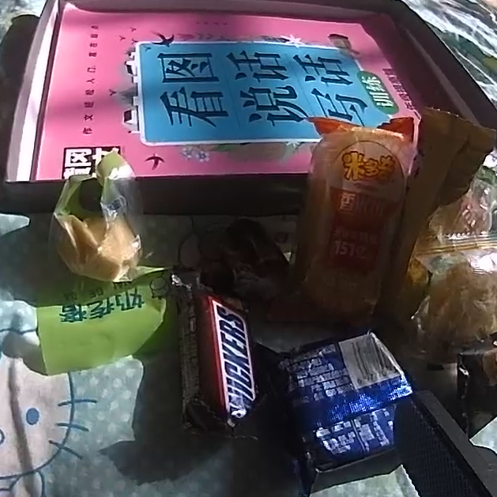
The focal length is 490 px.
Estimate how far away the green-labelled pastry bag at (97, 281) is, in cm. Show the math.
Physical span: about 7.9 cm
Edge pixels: (78, 175), (112, 360)
Span in the image = sqrt((112 - 78)^2 + (360 - 175)^2) = 188 px
Depth = focal length * physical span / span in the image = 490 * 7.9 / 188 = 20.6 cm
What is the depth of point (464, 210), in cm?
20.4
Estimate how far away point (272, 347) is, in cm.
21.5
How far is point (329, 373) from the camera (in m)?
0.189
